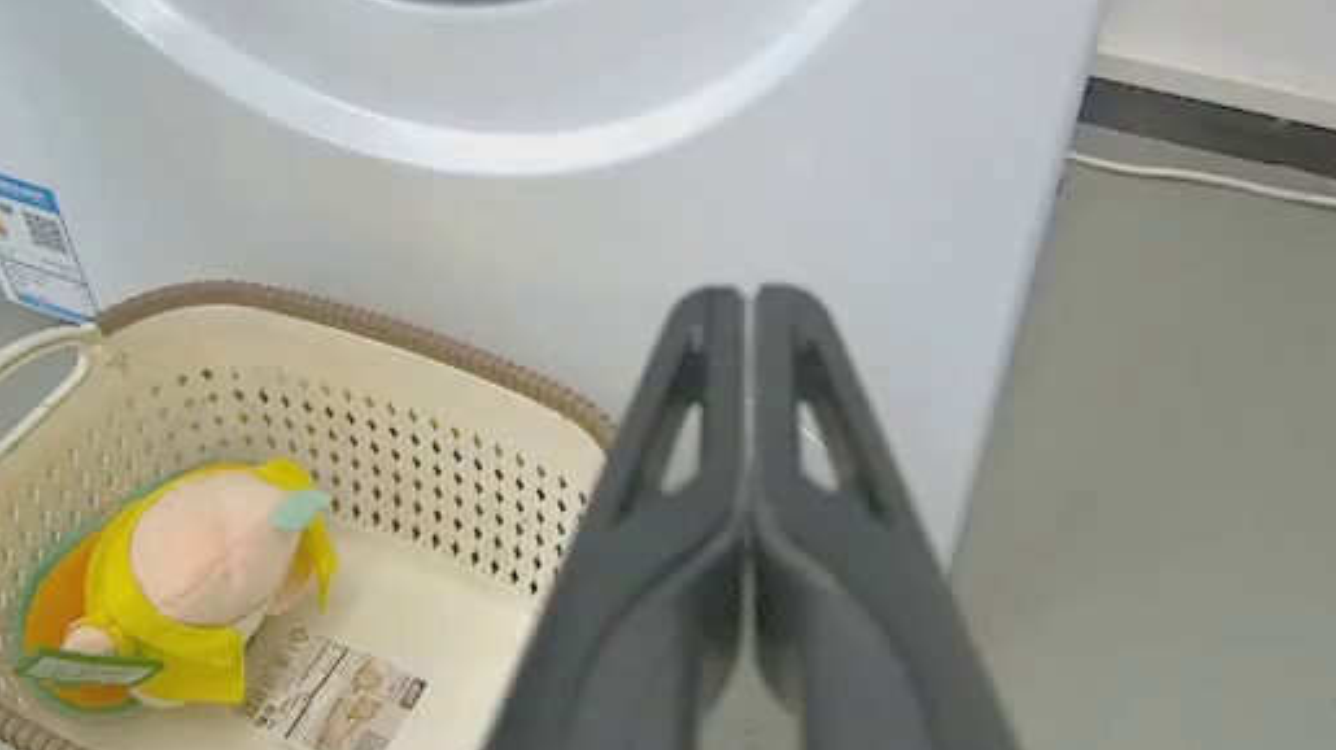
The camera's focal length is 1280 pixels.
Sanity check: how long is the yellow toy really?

~14.1 centimetres

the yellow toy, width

~10.0 centimetres

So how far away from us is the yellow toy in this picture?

~54.4 centimetres

